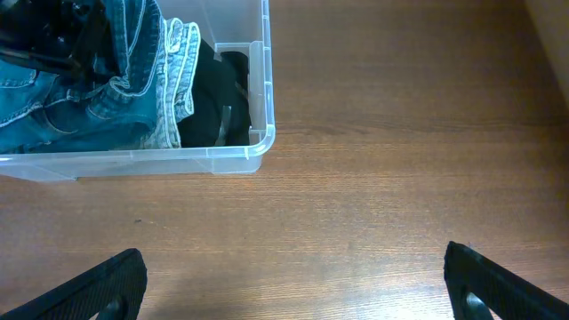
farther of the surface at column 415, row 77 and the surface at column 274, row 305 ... the surface at column 415, row 77
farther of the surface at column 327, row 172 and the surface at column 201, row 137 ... the surface at column 327, row 172
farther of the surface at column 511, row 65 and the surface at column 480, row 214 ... the surface at column 511, row 65
